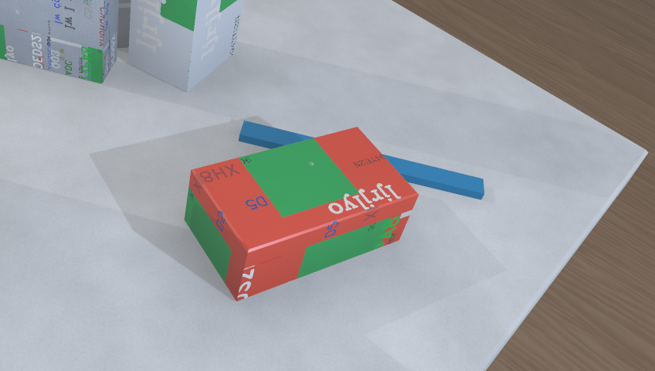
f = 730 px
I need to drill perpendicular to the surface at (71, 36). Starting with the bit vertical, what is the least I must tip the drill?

90 degrees

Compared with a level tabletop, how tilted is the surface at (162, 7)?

90 degrees

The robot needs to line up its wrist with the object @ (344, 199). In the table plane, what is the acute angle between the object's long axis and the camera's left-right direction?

34 degrees

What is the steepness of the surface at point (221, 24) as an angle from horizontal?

90 degrees

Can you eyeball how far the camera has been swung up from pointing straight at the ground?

48 degrees

